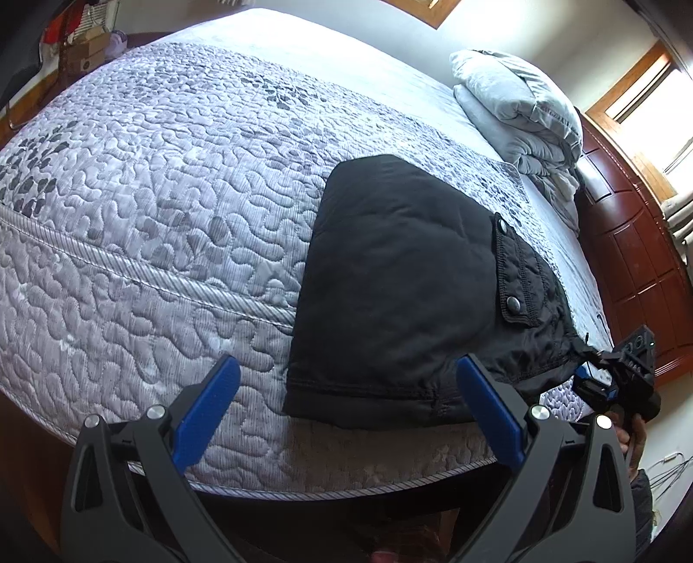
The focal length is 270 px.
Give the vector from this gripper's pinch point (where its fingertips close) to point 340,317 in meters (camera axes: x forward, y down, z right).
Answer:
(0.037, -0.015, -0.005)

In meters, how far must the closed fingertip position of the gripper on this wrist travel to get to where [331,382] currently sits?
0.036

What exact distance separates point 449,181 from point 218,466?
1.829 feet

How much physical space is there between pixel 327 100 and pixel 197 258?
43.9 centimetres

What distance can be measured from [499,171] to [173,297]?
2.957 feet

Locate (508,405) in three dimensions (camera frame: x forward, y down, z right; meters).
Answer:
(0.071, 0.040, 0.053)

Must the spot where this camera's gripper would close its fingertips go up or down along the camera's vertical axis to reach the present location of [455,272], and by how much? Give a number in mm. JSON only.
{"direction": "up", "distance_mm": 45}

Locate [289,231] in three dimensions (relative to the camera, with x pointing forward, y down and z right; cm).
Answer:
(24.1, -5.1, -5.6)

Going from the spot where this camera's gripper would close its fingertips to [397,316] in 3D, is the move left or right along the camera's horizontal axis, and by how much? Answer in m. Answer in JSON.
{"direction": "right", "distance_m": 0.031}

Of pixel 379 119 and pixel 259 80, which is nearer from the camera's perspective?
pixel 259 80

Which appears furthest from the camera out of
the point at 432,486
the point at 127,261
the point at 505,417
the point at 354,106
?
the point at 354,106

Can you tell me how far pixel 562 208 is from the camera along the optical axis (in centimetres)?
91.0

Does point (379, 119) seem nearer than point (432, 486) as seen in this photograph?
No

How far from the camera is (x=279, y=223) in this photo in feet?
0.790

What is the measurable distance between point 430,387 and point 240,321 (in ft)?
0.473

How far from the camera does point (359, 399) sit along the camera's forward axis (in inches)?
5.96

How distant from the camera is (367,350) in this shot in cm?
15.7

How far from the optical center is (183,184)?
20.8 centimetres

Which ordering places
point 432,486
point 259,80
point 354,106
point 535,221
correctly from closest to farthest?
point 432,486 → point 259,80 → point 354,106 → point 535,221

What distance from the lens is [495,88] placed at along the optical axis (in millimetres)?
761

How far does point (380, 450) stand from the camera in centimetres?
19.5

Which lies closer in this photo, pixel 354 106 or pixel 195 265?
pixel 195 265

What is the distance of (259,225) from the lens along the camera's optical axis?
22.8 cm

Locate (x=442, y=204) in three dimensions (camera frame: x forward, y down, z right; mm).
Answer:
(215, -71, 81)

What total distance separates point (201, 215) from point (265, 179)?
0.085 meters

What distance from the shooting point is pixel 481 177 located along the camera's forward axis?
60.5cm

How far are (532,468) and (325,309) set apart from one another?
14.8cm
